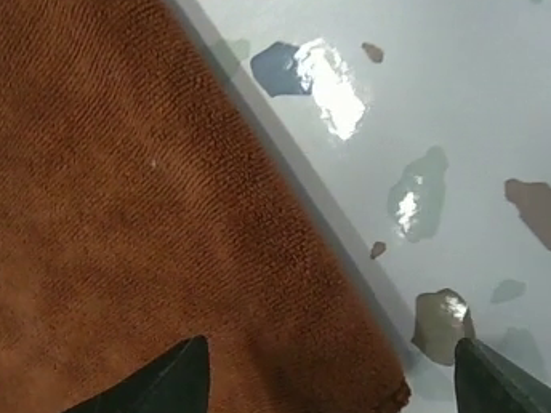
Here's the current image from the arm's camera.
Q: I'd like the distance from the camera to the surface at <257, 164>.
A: about 149 mm
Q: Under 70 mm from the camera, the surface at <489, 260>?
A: no
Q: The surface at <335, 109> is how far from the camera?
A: about 143 mm
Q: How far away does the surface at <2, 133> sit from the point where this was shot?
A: about 174 mm
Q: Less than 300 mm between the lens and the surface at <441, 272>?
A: yes
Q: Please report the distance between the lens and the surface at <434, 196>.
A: about 140 mm
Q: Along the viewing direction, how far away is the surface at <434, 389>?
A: about 157 mm
